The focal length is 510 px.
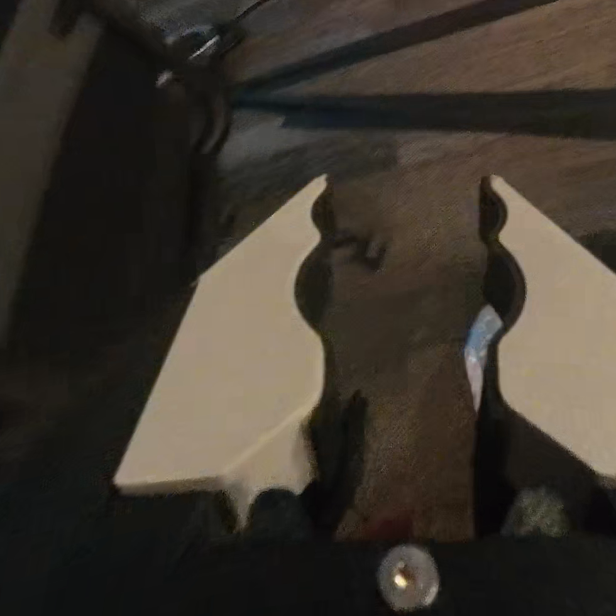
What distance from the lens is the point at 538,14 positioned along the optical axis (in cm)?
94.9

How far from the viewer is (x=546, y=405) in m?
0.069

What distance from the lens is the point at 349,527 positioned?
0.794m

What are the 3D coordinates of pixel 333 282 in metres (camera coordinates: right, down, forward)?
(0.056, -0.055, 0.970)

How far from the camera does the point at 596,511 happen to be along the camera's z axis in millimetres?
62

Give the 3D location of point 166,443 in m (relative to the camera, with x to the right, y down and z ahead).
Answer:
(-0.017, 0.017, 0.075)

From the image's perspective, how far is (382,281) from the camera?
0.915 meters

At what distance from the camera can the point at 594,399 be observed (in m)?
0.068

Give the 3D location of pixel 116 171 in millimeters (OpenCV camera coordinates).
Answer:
(-194, -150, 574)

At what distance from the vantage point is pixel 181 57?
68.7 centimetres

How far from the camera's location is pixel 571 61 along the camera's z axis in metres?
0.864

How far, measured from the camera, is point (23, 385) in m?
0.434
